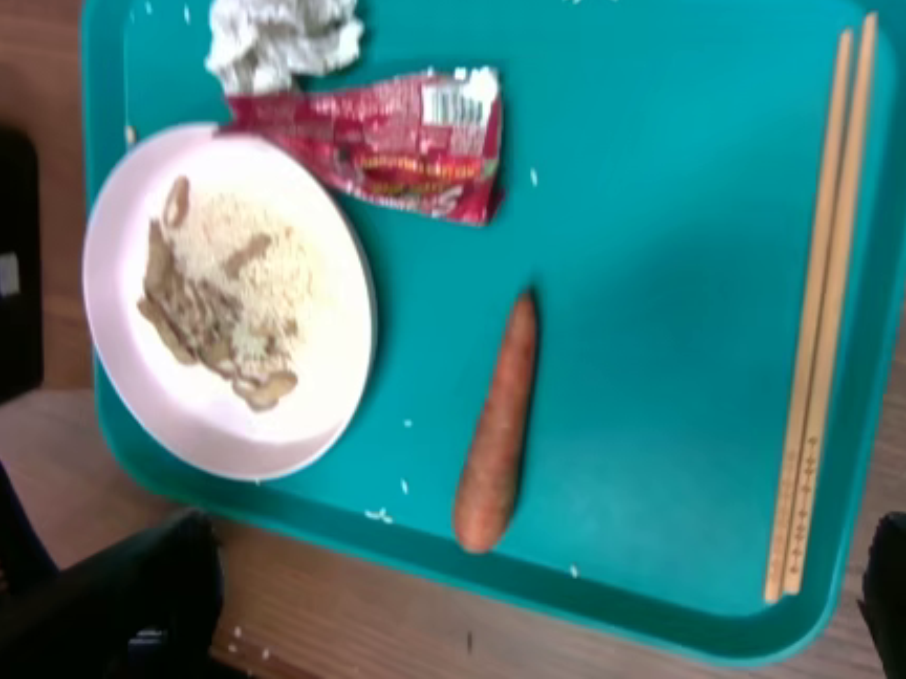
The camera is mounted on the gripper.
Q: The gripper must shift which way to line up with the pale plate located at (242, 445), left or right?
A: left
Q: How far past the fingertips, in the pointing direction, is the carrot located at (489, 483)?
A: 18 centimetres
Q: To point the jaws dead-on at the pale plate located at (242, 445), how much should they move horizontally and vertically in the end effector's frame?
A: left by 17 centimetres, then down by 16 centimetres
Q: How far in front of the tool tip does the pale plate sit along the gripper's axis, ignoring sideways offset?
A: 24 centimetres
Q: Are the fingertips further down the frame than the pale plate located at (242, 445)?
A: yes
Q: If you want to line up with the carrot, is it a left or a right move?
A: left
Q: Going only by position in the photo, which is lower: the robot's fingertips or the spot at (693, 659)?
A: the spot at (693, 659)
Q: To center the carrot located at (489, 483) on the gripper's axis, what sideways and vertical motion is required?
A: left by 3 centimetres, then down by 14 centimetres
